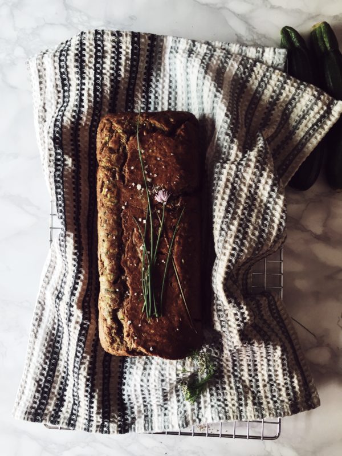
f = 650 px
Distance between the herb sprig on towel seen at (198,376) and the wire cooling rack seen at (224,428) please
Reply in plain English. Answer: Going straight from the herb sprig on towel seen at (198,376) to the wire cooling rack seen at (224,428) covers 10.3 centimeters.
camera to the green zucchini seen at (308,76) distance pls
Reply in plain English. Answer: The green zucchini seen at (308,76) sits 72.5 centimeters from the camera.
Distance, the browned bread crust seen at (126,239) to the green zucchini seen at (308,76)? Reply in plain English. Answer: Taking depth into account, the browned bread crust seen at (126,239) and the green zucchini seen at (308,76) are 27.2 centimeters apart.
